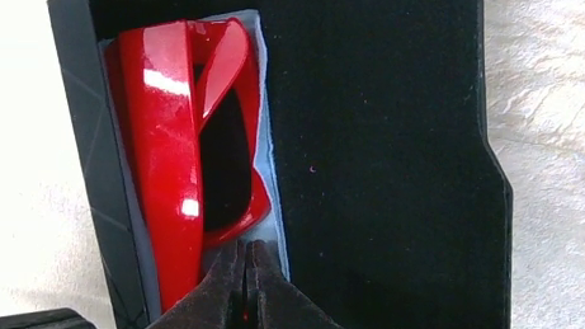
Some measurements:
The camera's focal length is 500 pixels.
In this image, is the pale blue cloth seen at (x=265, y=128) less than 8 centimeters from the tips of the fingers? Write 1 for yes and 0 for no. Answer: 1
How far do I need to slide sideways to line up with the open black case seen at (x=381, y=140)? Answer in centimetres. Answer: 3.5 centimeters to the right
